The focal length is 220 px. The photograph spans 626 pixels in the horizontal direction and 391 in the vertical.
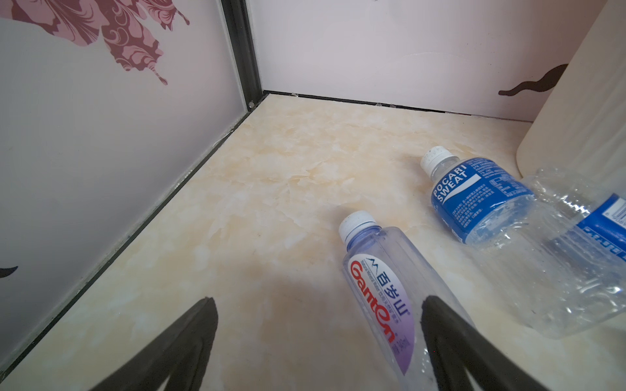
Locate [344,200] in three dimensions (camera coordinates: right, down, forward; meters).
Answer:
(0.032, 0.015, 0.247)

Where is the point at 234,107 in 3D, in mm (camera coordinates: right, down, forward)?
(-158, -142, 420)

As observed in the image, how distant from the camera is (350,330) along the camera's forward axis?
162 mm

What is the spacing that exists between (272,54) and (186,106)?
0.196 meters

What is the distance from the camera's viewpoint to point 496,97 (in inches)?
14.64

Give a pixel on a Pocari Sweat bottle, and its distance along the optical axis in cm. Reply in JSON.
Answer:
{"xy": [481, 199], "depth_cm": 17.4}

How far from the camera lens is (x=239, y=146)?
0.320 metres

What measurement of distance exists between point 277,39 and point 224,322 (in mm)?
428

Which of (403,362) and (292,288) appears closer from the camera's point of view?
(403,362)

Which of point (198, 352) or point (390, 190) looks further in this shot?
point (390, 190)

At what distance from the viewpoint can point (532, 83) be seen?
346mm

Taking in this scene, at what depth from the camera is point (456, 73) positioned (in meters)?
0.367

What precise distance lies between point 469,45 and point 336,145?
0.847 feet

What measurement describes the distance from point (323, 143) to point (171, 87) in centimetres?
22.2

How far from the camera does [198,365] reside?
80mm

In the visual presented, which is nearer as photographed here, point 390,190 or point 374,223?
point 374,223

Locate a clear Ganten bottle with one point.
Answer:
(382, 291)

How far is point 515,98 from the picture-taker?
0.364 metres

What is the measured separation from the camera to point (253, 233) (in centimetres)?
21.9
